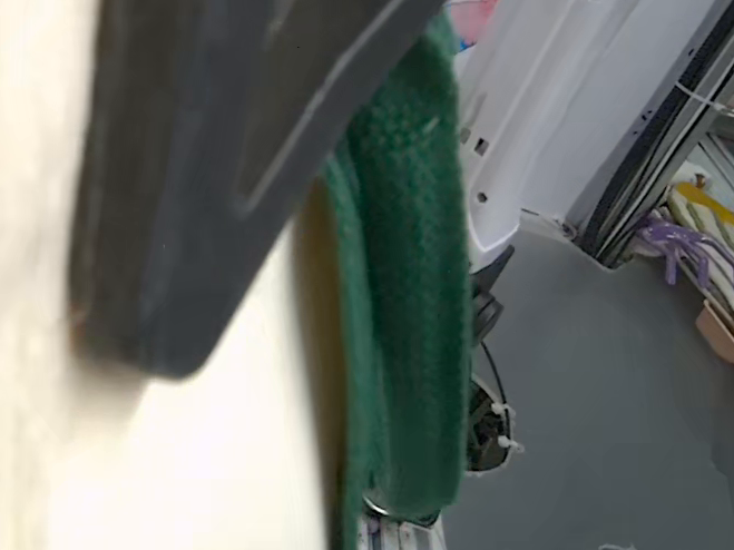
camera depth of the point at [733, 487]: 26 inches
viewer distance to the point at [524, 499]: 22 inches
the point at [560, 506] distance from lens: 23 inches
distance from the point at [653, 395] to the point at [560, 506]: 7 inches
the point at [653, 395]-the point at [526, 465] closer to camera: the point at [526, 465]
